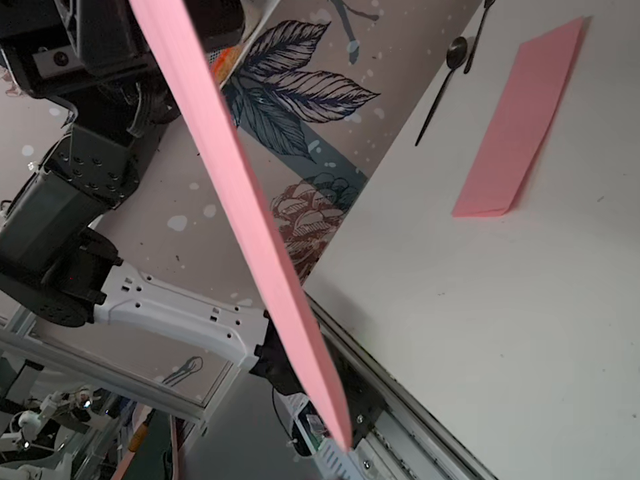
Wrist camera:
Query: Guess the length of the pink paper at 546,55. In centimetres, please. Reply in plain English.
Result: Probably 30.5 cm.
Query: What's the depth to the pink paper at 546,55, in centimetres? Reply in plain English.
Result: Somewhere near 65.8 cm.
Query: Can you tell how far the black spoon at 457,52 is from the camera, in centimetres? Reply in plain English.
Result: Around 81.7 cm.
